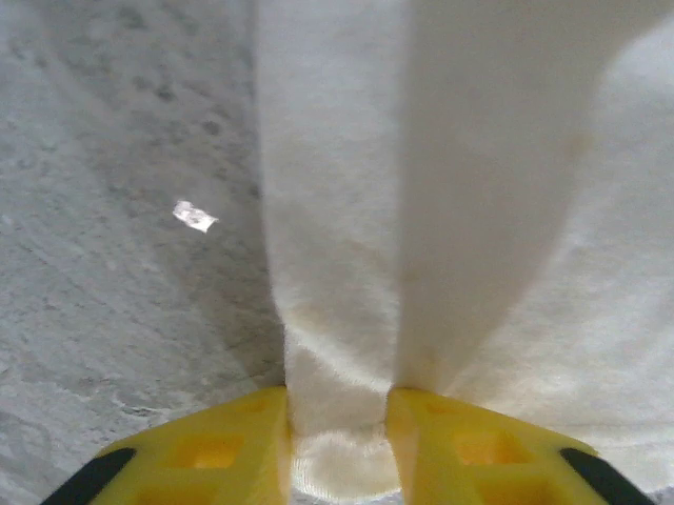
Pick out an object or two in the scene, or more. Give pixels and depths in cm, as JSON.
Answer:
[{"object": "small pale scrap", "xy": [195, 218], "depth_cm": 7.0}]

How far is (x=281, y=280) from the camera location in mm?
75

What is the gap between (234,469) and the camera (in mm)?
59

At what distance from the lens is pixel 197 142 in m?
0.064

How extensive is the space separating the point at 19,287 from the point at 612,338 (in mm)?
114

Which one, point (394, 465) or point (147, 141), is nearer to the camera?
point (147, 141)

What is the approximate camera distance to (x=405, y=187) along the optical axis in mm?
65

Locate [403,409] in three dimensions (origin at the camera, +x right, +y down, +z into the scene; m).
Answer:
(0.012, 0.031, 0.081)

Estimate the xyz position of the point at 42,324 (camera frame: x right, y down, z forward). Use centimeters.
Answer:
(-6.1, 1.5, 8.4)

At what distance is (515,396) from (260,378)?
0.053 m

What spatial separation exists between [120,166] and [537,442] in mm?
80

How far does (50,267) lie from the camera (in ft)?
0.252

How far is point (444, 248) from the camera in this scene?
70mm

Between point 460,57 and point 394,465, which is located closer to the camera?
point 460,57

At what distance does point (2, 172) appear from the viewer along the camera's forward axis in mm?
68

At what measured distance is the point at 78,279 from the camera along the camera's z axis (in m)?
0.078

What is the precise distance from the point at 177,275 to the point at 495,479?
6.2 cm
